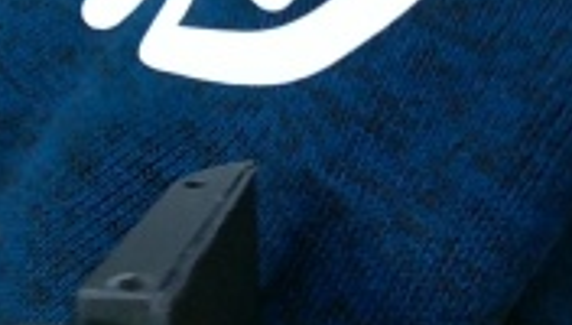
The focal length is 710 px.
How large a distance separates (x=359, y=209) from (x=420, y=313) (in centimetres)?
1.4

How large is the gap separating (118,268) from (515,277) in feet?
0.133

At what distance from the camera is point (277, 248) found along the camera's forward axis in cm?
9.0

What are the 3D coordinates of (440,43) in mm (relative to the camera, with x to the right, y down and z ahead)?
(20, -16, 91)

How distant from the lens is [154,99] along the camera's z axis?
0.435 ft

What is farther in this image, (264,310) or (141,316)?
(264,310)

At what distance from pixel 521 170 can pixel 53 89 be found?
0.104 meters

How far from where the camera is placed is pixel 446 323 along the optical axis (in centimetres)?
7.4

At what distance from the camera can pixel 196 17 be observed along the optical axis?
5.35 inches

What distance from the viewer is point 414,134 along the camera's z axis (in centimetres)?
7.9

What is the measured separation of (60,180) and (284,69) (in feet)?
0.115

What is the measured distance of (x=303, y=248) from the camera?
8.7cm

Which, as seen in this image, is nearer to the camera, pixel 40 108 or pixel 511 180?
pixel 511 180

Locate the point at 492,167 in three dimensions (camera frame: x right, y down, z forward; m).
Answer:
(0.023, 0.001, 0.078)

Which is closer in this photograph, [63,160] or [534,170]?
[534,170]

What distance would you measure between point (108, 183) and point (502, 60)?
0.055m

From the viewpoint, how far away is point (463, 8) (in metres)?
0.091

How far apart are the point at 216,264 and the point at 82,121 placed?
0.052 m

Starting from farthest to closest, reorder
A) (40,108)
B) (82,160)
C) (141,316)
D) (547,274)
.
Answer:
(40,108) > (82,160) > (547,274) > (141,316)

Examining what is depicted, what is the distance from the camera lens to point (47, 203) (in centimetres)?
10.3

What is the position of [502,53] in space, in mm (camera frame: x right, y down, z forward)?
(28, -14, 87)

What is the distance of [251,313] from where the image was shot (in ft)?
0.286

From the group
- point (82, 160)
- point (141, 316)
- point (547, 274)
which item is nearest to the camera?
point (141, 316)
